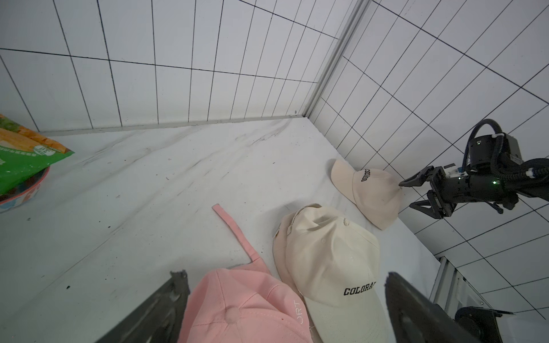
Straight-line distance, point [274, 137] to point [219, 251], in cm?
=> I get 39.9 centimetres.
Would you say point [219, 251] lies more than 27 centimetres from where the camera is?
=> yes
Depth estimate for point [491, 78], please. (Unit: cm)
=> Maybe 46.7 centimetres.
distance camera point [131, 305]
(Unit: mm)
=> 256 millimetres, roughly.
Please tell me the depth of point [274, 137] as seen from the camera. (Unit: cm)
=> 65.7 centimetres or so.
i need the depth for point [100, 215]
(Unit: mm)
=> Roughly 312 millimetres.
